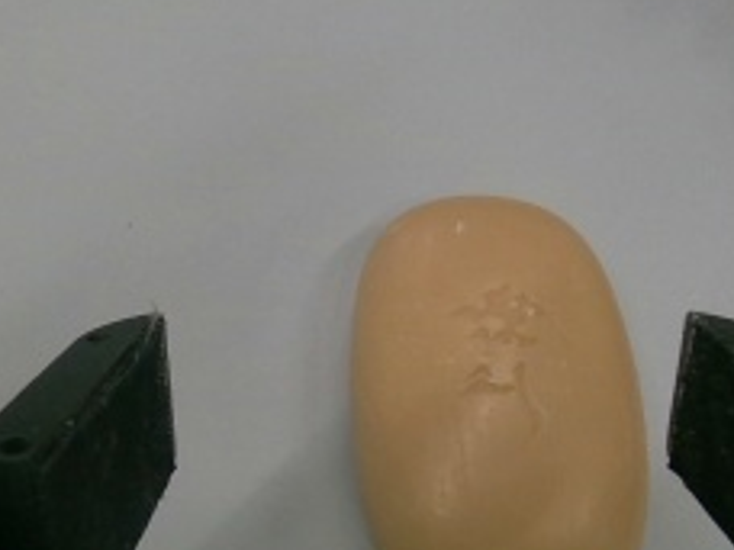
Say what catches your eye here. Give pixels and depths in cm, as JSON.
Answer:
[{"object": "soap", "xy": [503, 413], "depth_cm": 12.8}]

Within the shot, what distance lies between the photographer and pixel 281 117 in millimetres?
198

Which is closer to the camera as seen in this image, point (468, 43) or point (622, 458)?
point (622, 458)

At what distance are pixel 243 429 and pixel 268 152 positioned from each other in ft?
0.257

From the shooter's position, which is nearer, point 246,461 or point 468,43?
point 246,461

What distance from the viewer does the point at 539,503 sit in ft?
0.401

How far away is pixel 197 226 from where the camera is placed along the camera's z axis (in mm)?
177

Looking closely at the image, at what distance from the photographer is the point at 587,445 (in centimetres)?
12.7

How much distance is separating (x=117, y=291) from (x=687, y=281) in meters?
0.140

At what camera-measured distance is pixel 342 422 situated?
0.151 metres

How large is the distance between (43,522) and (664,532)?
0.124 m

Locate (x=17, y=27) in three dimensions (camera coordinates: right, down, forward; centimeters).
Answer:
(-10.6, -7.5, 21.3)

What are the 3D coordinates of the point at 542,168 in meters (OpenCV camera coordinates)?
(0.047, -0.028, 0.192)

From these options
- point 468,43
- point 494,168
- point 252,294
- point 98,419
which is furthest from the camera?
point 468,43

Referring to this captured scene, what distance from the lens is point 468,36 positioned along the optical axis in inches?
8.60

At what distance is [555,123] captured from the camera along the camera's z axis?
0.201m

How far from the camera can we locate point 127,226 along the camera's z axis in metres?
0.176

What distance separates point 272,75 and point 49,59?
6.6 centimetres
